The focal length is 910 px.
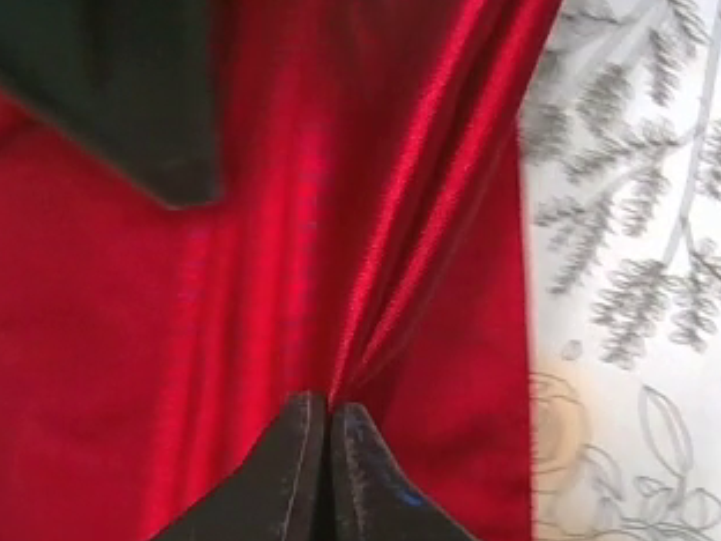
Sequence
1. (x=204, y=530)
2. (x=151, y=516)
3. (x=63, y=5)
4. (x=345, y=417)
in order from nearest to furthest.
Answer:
(x=204, y=530) < (x=345, y=417) < (x=63, y=5) < (x=151, y=516)

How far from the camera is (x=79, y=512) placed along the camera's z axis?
19.7 cm

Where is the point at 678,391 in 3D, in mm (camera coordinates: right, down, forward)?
(71, 27, 204)

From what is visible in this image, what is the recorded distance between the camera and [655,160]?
0.691ft

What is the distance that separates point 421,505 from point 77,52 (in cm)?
11.3

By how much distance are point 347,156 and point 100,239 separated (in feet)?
0.194

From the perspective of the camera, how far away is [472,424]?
0.662ft

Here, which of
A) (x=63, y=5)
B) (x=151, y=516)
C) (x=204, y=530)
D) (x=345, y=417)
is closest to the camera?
(x=204, y=530)

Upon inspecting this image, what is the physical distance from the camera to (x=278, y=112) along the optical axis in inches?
8.06

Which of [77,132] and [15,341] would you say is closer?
[77,132]

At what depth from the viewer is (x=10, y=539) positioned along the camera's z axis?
0.642 ft

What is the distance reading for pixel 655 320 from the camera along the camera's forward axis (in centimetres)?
20.6

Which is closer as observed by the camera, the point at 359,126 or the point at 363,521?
the point at 363,521

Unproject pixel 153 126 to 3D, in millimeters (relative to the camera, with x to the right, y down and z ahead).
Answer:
(-41, -29, 181)

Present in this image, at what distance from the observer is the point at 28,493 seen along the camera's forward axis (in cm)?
19.7

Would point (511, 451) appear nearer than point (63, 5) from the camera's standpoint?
No

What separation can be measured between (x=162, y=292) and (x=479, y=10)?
0.299 ft

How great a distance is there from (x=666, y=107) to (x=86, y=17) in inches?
5.10

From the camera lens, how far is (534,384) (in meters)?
0.205

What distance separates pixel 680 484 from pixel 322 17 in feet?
0.435

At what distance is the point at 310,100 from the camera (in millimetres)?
205

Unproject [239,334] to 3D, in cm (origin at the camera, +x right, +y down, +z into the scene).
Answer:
(-2.7, 1.4, 20.0)

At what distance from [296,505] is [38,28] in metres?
0.108
